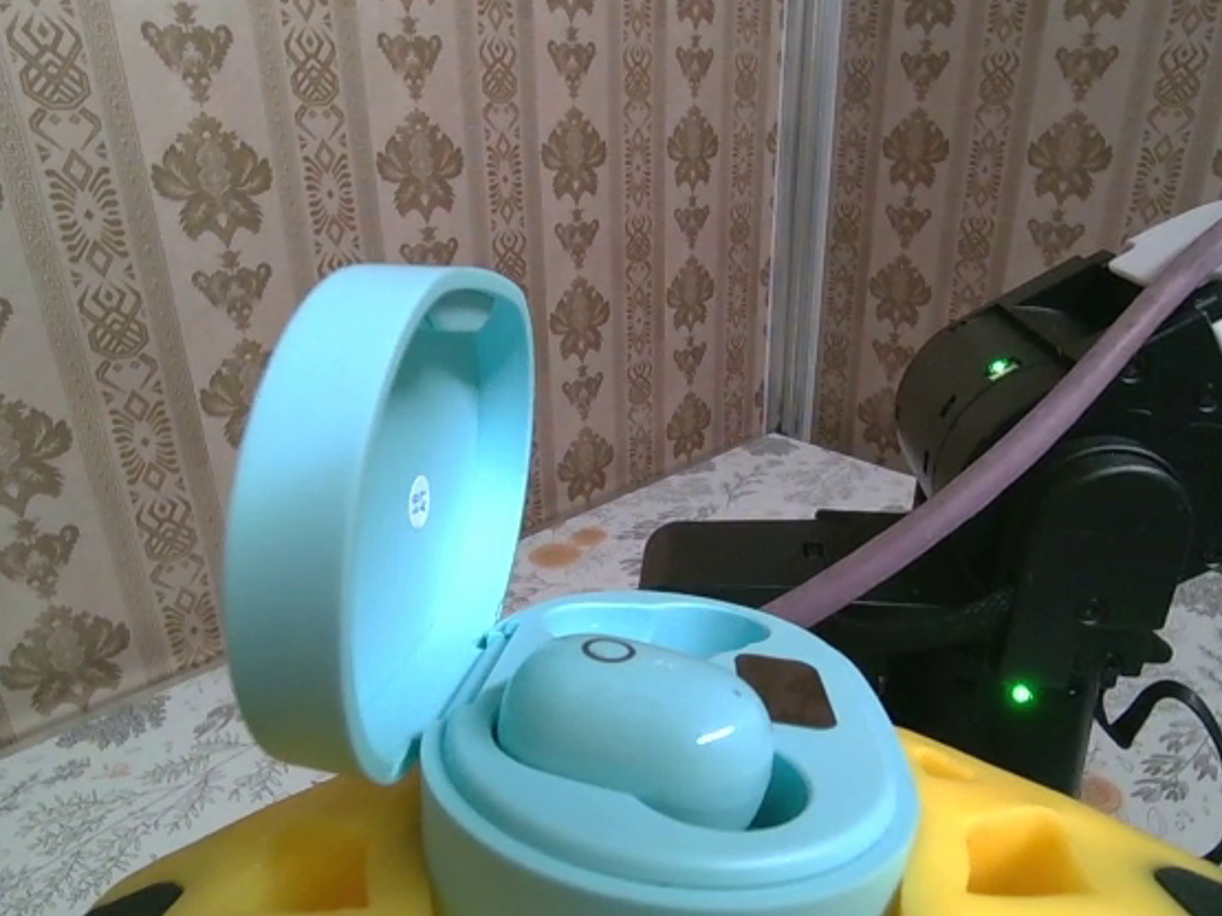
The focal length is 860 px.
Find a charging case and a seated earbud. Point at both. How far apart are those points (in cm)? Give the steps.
Charging case: pixel (399, 701), depth ≈ 7.0 cm
Seated earbud: pixel (663, 727), depth ≈ 5.7 cm
Gap in the image plane ≈ 2.2 cm
Depth gap = 7.0 - 5.7 = 1.3 cm
Distance = √(gap in the image plane² + depth gap²) = √(2.2² + 1.3²) = 2.6 cm
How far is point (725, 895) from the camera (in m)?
0.051
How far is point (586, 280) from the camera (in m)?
0.740
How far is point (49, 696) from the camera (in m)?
0.523
